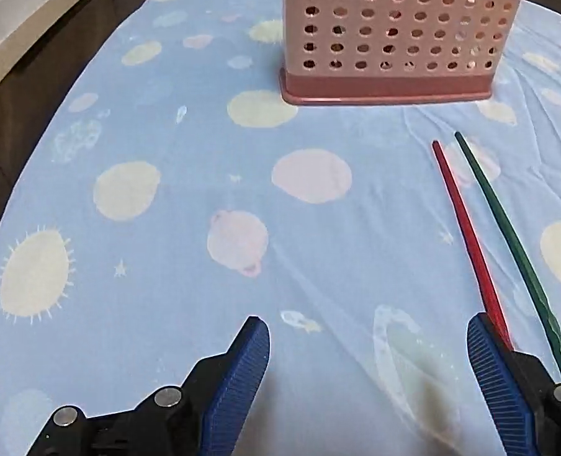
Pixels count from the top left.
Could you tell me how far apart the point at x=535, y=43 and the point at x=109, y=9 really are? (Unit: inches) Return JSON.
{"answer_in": 30.8}
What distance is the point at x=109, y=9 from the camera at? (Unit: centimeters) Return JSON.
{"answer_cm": 65.5}
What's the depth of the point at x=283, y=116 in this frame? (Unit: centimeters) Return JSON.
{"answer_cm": 27.1}
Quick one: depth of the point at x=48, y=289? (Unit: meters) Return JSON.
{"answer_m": 0.197}
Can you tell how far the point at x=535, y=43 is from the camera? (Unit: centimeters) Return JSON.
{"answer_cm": 36.0}
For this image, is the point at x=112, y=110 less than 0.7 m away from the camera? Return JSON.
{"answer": true}
